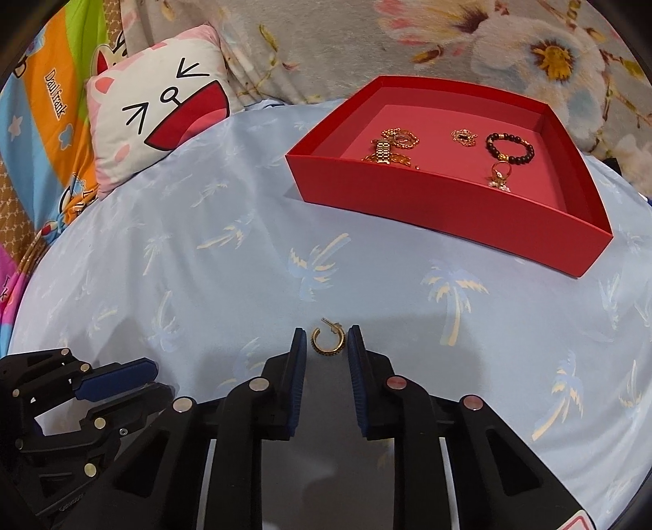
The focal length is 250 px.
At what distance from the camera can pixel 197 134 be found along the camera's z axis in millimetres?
396

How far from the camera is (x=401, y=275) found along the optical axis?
15.1cm

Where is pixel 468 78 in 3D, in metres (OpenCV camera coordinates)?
(0.213, -0.295, 0.249)

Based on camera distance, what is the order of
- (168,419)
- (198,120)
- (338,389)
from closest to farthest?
1. (168,419)
2. (338,389)
3. (198,120)

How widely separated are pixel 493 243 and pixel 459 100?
24.4cm

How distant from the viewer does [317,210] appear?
0.20 metres

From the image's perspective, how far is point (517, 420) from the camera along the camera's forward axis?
0.277ft

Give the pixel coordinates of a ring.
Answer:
[499, 171]

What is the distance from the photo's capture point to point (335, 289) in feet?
0.49

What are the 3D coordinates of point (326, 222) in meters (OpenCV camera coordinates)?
(-0.001, -0.039, 0.190)

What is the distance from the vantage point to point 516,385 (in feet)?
0.32

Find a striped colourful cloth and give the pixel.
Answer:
(41, 122)

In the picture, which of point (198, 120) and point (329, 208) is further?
point (198, 120)

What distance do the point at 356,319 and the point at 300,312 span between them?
3.2 cm

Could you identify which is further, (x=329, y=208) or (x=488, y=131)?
(x=488, y=131)

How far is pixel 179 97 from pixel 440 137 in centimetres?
47.0

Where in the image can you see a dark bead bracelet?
[510,148]

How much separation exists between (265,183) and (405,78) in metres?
0.24

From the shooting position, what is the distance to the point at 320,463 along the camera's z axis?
0.09m

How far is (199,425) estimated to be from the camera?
0.06 metres
